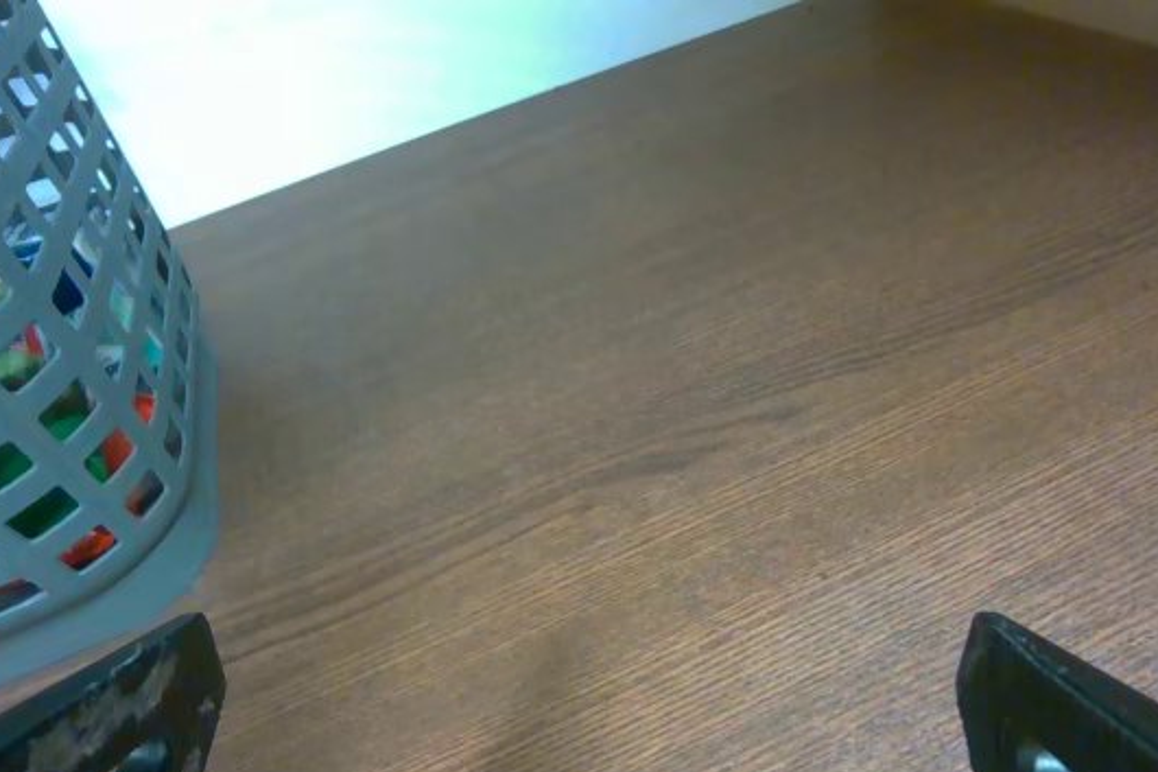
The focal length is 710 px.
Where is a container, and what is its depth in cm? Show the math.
Pixel: (123, 580)
Edge pixels: (61, 44), (61, 663)
Size in pixels = 663 - 44 = 619 px
Real size ≈ 26.2 cm
Depth = focal length × real size / size in pixels = 710 × 26.2 / 619 = 30.1 cm
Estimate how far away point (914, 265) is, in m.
0.35
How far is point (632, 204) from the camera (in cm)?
44.4
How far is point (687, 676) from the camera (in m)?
0.23
